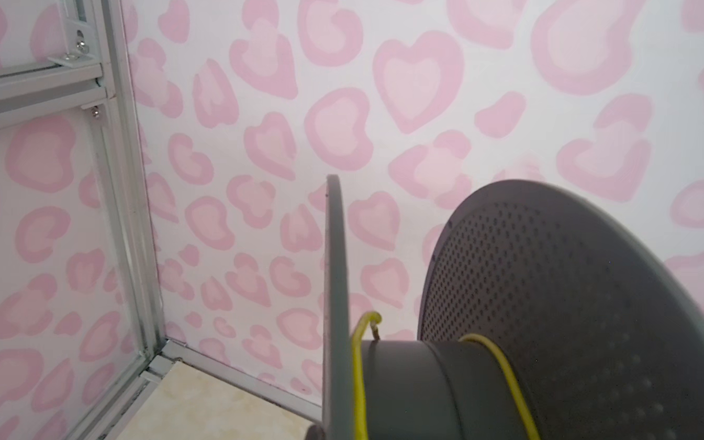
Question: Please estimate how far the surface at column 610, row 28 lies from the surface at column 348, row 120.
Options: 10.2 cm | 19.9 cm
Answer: 19.9 cm

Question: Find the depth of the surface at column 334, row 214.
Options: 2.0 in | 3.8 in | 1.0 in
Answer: 3.8 in

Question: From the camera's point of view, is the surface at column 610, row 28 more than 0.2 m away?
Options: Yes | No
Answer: Yes

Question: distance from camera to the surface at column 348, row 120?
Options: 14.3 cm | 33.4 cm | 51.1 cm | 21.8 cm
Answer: 33.4 cm

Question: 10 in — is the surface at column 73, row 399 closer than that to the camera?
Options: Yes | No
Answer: No

